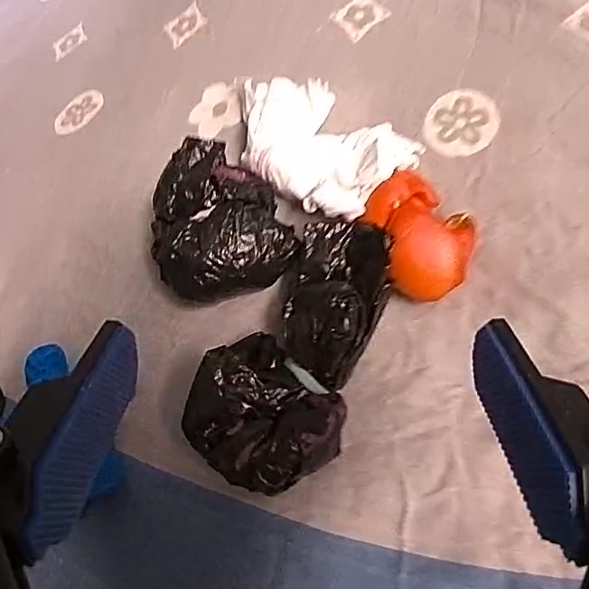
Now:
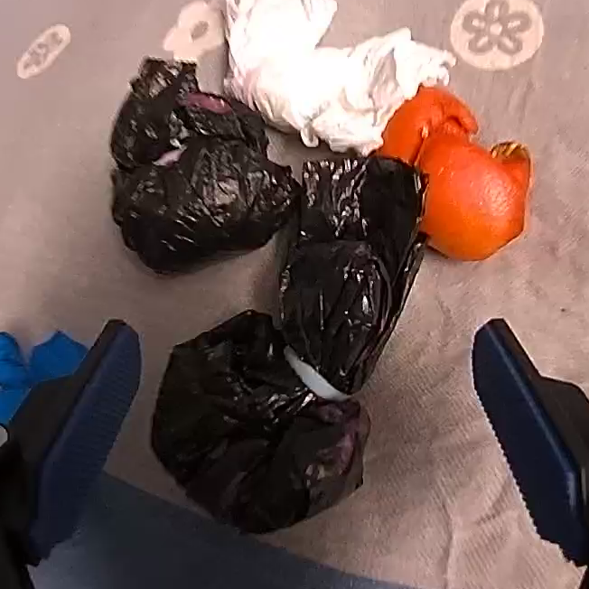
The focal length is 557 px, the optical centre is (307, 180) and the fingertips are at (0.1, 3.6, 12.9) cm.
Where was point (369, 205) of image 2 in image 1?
[352, 257]
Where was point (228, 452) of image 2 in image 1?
[243, 428]
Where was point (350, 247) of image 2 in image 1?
[337, 285]
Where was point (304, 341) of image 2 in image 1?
[300, 352]
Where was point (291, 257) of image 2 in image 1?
[292, 293]
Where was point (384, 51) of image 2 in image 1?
[370, 141]
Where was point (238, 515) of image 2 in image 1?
[248, 475]
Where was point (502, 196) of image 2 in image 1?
[450, 254]
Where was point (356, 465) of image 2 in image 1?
[336, 438]
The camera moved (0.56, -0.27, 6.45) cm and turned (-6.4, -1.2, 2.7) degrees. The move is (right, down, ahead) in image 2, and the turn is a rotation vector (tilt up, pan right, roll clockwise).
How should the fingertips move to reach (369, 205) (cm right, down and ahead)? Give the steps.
Same point in image 1: (352, 257)
Lens distortion: too large to triangulate
Depth by eye ≈ 17.5 cm
Right of the camera = (x - centre x) × depth / focal length = (369 - 307) × 17.5 / 557 = 1.9 cm
Down from the camera = (y - centre y) × depth / focal length = (205 - 180) × 17.5 / 557 = 0.8 cm
From the fingertips = (right, down, depth) - fingertips = (1.9, 0.8, 17.5) - (0.1, 3.6, 12.9) = (1.8, -2.8, 4.6) cm
Between the fingers? no
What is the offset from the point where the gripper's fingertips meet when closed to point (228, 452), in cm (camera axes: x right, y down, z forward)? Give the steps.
Same point in image 1: (243, 428)
Lens distortion: significant, but it mostly cancels in the depth
Without the rotation = (243, 428) rotated by (6.4, 1.2, -2.7) degrees = (267, 359)
Parallax in y = 359 - 452 = -93 px
Pixels from centre = 359 - 180 = 179 px
Depth = (focal length × move down - pixels from centre × move ahead) / parallax = (557 × (-0.27) - 179 × 6.45) / (-93) = (-150.39 - 1154.55) / (-93) = -1304.94 / (-93) = 14.0 cm
Right of the camera ≈ -2.2 cm
Down from the camera ≈ 7.5 cm
From the fingertips = (right, down, depth) - fingertips = (-2.2, 7.5, 14.0) - (0.1, 3.6, 12.9) = (-2.3, 3.9, 1.1) cm
Between the fingers? no
